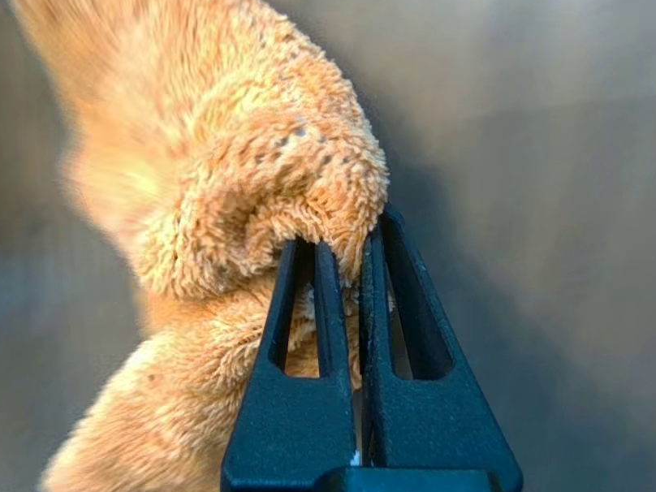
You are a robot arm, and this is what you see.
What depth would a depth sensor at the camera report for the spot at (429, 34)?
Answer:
approximately 13.2 cm
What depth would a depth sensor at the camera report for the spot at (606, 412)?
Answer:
approximately 14.8 cm
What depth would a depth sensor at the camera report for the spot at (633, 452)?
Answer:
approximately 14.8 cm
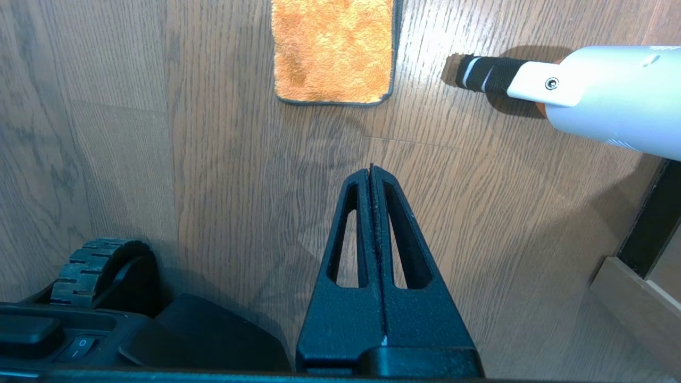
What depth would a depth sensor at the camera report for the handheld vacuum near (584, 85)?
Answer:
approximately 25.6 cm
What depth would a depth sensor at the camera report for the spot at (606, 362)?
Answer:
approximately 53.6 cm
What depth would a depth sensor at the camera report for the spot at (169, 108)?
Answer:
approximately 42.2 cm
